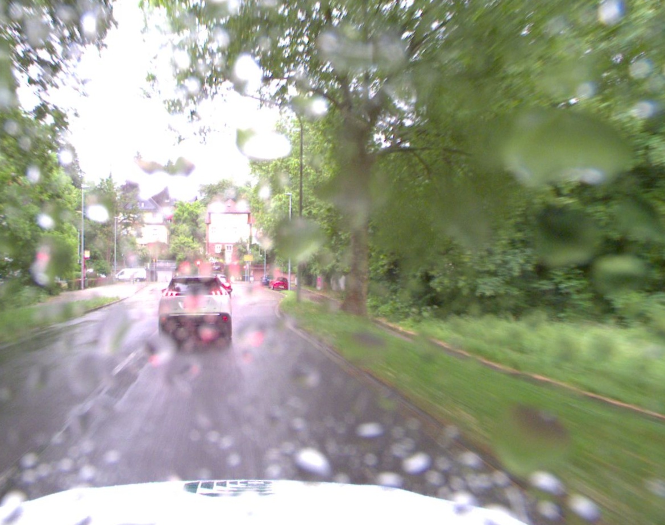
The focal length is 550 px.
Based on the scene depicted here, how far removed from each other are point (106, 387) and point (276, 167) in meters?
49.7

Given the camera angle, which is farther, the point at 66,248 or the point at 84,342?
the point at 66,248

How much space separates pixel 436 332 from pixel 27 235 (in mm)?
21485

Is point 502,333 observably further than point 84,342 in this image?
Yes

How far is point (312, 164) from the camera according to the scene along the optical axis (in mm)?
55849

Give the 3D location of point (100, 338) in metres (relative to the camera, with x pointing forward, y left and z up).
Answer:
(12.09, 5.45, -1.76)

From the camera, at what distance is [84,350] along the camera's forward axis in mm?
10413

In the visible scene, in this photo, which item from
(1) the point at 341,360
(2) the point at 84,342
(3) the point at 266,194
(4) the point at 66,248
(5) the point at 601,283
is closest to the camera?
(1) the point at 341,360

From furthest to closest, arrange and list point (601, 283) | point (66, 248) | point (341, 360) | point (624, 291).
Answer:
point (601, 283) → point (66, 248) → point (624, 291) → point (341, 360)

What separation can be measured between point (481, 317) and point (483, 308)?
2778 mm

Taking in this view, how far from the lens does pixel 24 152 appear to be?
19.2 meters

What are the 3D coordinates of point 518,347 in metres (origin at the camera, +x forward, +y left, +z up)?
(21.87, -6.47, -3.08)

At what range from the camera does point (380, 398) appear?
7013mm

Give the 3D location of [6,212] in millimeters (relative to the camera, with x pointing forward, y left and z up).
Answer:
(26572, 17346, 2660)

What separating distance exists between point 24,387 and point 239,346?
16.9ft

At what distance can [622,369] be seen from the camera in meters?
16.3

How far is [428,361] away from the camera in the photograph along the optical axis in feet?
29.1

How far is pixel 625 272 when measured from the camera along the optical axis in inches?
1119

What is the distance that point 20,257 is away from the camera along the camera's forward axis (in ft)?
106

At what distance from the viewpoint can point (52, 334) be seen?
13.2 m

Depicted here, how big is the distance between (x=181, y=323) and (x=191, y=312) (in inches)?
14.0

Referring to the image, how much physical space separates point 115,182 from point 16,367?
71.3m

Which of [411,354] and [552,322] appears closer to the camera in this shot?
[411,354]
